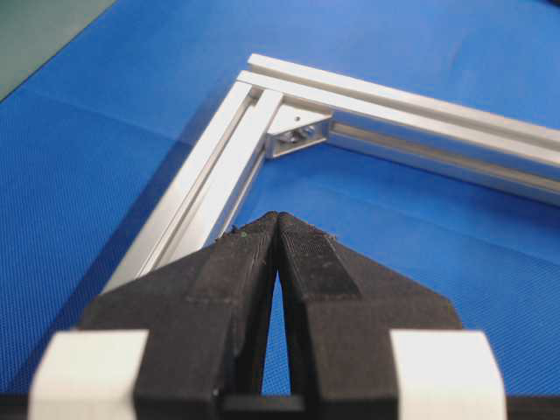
**Question:** Which is closer: the spot at (x=550, y=71), the spot at (x=227, y=151)?
A: the spot at (x=550, y=71) B: the spot at (x=227, y=151)
**Answer:** B

**Question:** Which is closer: the spot at (x=344, y=82), the spot at (x=52, y=270)?
A: the spot at (x=52, y=270) B: the spot at (x=344, y=82)
**Answer:** A

**Question:** Which is closer: the spot at (x=493, y=33), the spot at (x=59, y=239)?
A: the spot at (x=59, y=239) B: the spot at (x=493, y=33)
**Answer:** A

**Question:** What is the distance between the camera and the spot at (x=539, y=312)?
A: 5.5 in B: 10.2 in
**Answer:** B

